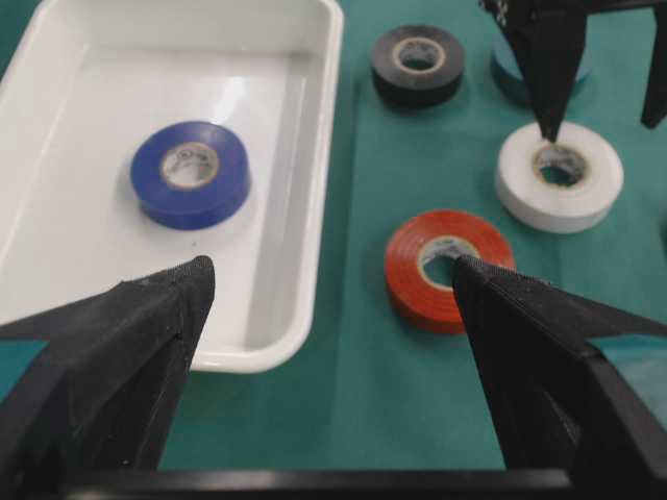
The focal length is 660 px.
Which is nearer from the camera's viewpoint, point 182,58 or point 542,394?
point 542,394

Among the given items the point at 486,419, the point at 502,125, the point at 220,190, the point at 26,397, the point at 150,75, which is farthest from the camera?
the point at 150,75

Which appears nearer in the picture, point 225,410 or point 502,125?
point 225,410

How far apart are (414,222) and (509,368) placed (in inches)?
10.45

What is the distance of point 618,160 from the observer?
415 mm

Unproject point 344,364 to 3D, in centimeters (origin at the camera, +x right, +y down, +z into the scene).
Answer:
(1.1, 6.7, 37.0)

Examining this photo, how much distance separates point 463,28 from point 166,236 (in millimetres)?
280

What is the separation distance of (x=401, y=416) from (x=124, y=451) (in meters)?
0.247

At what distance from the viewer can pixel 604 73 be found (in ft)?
1.584

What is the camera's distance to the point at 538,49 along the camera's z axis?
321 mm

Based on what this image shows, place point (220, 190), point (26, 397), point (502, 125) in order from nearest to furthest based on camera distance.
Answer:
point (26, 397) < point (220, 190) < point (502, 125)

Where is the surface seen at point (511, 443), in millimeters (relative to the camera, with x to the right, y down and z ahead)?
(36, 38, 128)

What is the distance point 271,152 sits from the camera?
452 mm

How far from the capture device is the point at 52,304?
0.395 m

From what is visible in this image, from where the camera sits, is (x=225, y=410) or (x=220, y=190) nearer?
(x=225, y=410)

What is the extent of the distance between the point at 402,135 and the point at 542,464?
1.164 feet

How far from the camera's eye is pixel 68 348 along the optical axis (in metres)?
0.101

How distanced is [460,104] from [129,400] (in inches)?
15.21

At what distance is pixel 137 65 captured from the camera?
501mm

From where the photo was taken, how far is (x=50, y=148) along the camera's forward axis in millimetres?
460

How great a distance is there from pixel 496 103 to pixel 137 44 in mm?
275

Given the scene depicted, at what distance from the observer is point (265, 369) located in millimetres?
328

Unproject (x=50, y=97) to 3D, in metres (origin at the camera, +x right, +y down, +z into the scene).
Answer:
(-0.195, -0.105, 0.472)
